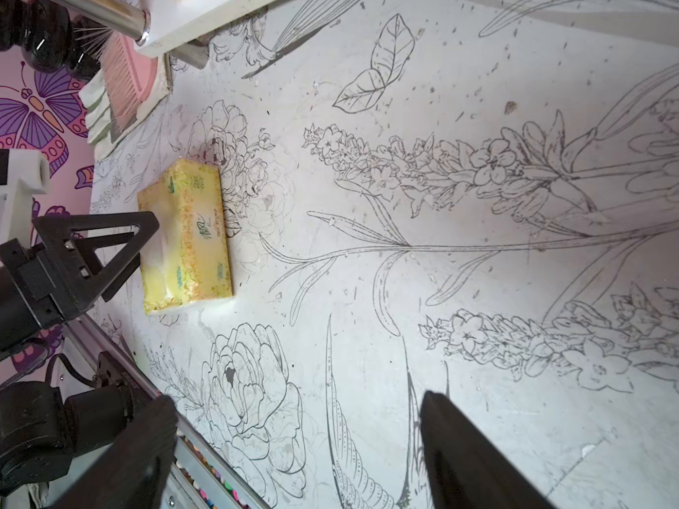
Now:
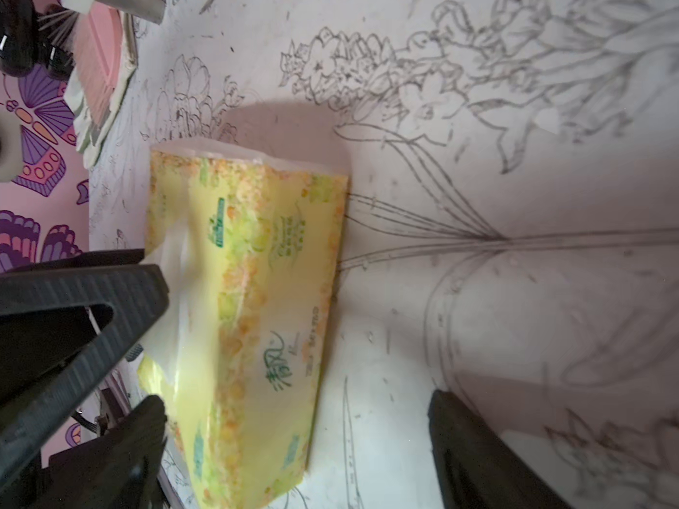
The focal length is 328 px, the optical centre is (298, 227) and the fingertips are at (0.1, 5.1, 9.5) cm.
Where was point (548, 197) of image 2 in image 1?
[426, 230]
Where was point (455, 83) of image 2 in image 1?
[396, 174]
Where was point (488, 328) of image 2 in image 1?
[400, 284]
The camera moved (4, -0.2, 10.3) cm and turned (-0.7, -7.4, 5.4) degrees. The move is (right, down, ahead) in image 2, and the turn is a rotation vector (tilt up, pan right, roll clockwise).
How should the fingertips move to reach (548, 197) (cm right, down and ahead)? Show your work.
In image 1: (426, 230)
Lens distortion: small
With the camera's turn undone = (426, 230) rotated by (0.7, 7.4, -5.4) degrees = (477, 211)
Disparity in x = 477 - 548 = -71 px
Pixels from centre = 477 - 298 = 179 px
Depth = (focal length × move right - pixels from centre × move ahead) / disparity = (328 × 4 - 179 × 10.3) / (-71) = (1312 - 1843.7) / (-71) = -531.7 / (-71) = 7.5 cm
Right of the camera = (x - centre x) × depth / focal length = (548 - 298) × 7.5 / 328 = 5.7 cm
Down from the camera = (y - centre y) × depth / focal length = (197 - 227) × 7.5 / 328 = -0.7 cm
From the fingertips = (right, down, depth) - fingertips = (5.7, -0.7, 7.5) - (0.1, 5.1, 9.5) = (5.6, -5.8, -2.0) cm
If I closed now, would that point be between the fingertips? no
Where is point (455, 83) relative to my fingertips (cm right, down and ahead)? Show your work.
In image 1: (396, 174)
Lens distortion: small
With the camera's turn undone = (396, 174) rotated by (0.7, 7.4, -5.4) degrees = (438, 156)
Disparity in y = 156 - 83 = 73 px
Pixels from centre = 156 - 227 = -71 px
Depth = (focal length × move down - pixels from centre × move ahead) / disparity = (328 × (-0.2) - (-71) × 10.3) / 73 = (-65.6 - (-731.3)) / 73 = 665.7 / 73 = 9.1 cm
Right of the camera ≈ 4.4 cm
Down from the camera ≈ -3.7 cm
From the fingertips = (right, down, depth) - fingertips = (4.4, -3.7, 9.1) - (0.1, 5.1, 9.5) = (4.3, -8.8, -0.4) cm
If I closed now, would that point be between the fingertips? no
